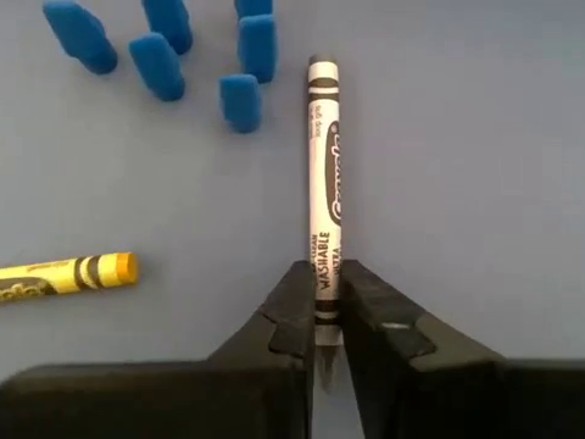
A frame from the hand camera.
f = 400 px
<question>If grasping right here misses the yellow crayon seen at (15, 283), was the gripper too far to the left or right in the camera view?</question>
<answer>right</answer>
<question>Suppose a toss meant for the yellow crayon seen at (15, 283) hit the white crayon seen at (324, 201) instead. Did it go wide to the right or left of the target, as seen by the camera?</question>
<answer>right</answer>
